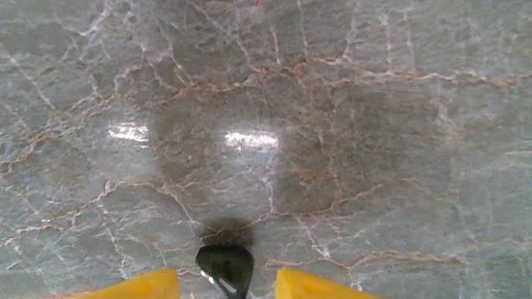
Grasp planning: width of the black earbud at (224,271)?

roughly 0.014m

Depth to the black earbud at (224,271), please.

roughly 0.105m

